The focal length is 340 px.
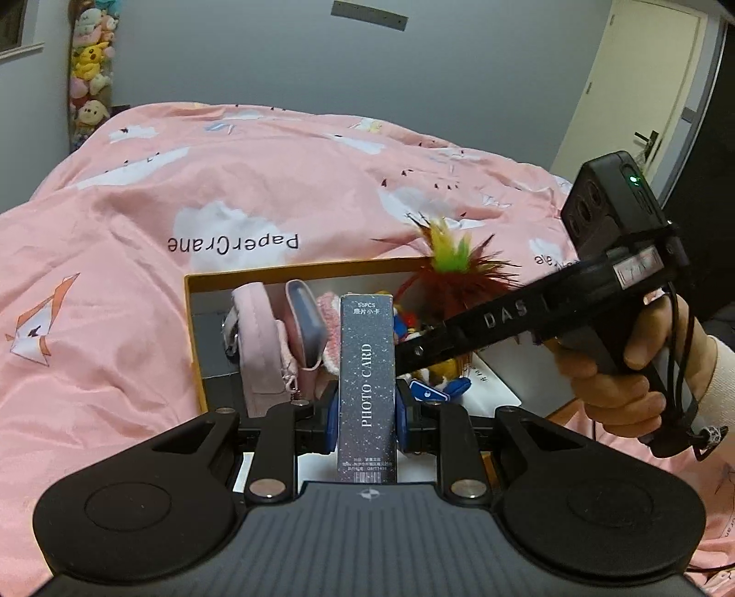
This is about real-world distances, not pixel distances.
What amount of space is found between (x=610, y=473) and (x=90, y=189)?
0.499 m

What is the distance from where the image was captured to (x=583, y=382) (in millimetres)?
166

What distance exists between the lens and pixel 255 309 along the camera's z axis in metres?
0.223

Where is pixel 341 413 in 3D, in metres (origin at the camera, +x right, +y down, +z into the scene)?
(-0.012, 0.040, 0.124)

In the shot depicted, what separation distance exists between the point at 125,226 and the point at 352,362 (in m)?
0.332

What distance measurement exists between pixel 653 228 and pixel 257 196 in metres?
0.389

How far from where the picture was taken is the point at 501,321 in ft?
0.475

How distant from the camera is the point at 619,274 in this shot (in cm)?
12.4

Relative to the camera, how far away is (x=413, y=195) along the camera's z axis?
538 millimetres

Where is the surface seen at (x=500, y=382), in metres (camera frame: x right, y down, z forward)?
(0.117, 0.072, 0.302)

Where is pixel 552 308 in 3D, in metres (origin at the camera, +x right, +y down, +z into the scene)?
(0.076, 0.002, 0.135)

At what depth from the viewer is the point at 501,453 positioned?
0.083 m

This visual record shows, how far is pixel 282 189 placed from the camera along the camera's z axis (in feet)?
1.324

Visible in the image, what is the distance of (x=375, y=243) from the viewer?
429mm

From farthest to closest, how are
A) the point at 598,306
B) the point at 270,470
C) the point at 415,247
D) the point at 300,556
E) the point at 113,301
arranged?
the point at 415,247
the point at 113,301
the point at 598,306
the point at 270,470
the point at 300,556

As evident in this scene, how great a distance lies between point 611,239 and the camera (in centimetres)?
15.1

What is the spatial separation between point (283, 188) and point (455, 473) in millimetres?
404

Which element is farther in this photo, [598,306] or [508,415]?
[598,306]

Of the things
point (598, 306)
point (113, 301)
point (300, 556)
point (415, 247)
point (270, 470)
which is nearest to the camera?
point (300, 556)

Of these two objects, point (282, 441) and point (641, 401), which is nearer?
point (282, 441)

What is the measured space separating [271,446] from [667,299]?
201 millimetres

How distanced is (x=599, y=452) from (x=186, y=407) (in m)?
0.256

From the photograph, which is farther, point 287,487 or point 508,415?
point 508,415
